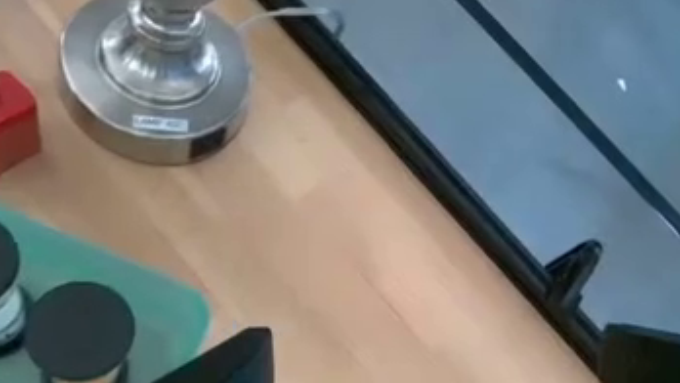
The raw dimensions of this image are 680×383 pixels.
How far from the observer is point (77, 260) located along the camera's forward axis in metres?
0.365

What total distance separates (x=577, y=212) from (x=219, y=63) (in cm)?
149.6

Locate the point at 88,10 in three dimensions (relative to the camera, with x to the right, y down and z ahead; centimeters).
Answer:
(-16.8, -12.1, 45.4)

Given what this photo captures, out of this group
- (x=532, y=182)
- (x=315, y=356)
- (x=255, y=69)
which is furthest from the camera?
(x=532, y=182)

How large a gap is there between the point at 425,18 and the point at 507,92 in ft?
1.062

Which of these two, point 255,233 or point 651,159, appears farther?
point 651,159

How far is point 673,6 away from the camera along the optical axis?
2.352 meters

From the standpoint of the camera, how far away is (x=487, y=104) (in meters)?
1.822

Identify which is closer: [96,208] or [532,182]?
[96,208]

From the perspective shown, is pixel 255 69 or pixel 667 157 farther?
pixel 667 157

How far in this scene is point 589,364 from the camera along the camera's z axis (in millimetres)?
491

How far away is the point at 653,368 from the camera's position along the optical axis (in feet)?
0.276

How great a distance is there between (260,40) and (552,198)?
137.8 cm

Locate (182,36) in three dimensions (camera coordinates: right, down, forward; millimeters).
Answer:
(-97, -96, 415)

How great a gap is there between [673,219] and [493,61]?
721mm

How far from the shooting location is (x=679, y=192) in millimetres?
1911

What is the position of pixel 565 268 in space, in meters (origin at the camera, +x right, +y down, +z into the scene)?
(0.184, 0.063, 0.502)

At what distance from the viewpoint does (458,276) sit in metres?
0.493

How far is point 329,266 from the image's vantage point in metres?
0.462

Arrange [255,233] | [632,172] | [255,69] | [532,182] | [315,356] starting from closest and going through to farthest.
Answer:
[315,356] < [255,233] < [255,69] < [532,182] < [632,172]

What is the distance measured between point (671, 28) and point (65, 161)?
2.382m

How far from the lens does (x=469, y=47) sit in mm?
1901

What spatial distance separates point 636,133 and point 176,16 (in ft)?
6.158
